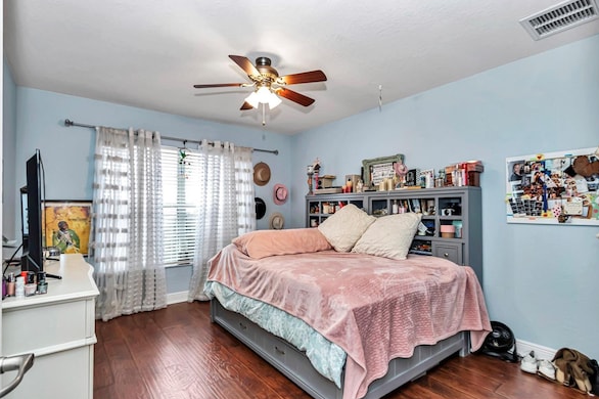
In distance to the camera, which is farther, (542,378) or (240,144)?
(240,144)

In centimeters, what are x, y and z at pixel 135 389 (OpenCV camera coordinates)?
(-114, 132, 216)

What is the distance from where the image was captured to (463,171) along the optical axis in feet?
9.38

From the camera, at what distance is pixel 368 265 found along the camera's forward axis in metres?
2.51

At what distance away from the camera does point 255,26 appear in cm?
216

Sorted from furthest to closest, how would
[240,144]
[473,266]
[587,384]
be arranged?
[240,144]
[473,266]
[587,384]

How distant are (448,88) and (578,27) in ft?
3.53

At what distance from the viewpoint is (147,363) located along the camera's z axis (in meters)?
2.52

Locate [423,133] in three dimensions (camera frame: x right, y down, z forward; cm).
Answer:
(136, -72, 338)

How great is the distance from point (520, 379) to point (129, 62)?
4.06 meters

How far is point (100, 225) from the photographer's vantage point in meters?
3.59

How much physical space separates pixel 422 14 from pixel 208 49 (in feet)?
5.24

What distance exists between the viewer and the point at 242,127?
4858mm

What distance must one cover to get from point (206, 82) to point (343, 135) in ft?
6.59

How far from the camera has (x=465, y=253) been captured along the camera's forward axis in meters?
2.75

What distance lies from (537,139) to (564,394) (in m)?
1.88

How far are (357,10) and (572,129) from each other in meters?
1.89

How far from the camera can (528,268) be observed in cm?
259

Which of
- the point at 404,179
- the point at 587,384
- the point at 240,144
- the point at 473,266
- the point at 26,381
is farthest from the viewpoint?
the point at 240,144

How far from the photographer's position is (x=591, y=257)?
2.27 m

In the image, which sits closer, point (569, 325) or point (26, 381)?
point (26, 381)

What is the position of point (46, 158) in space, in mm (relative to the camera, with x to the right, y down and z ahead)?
(-2789, -457, 3449)

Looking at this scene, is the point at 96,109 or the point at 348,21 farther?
the point at 96,109
